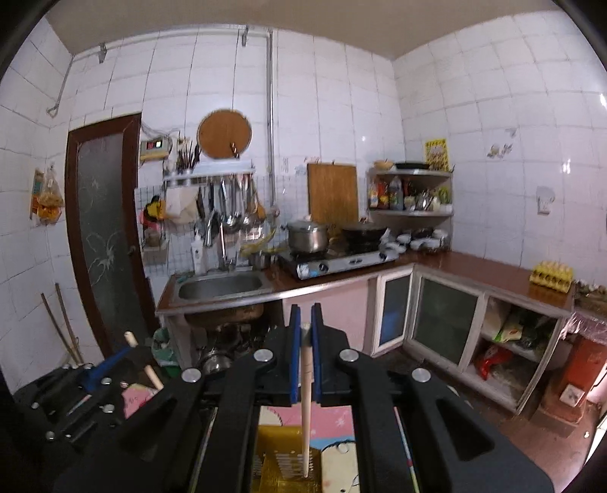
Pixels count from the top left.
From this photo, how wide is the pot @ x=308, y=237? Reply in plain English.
About 0.23 m, judging by the image.
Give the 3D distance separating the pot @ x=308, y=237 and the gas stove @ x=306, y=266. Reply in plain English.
Around 0.18 m, point to point.
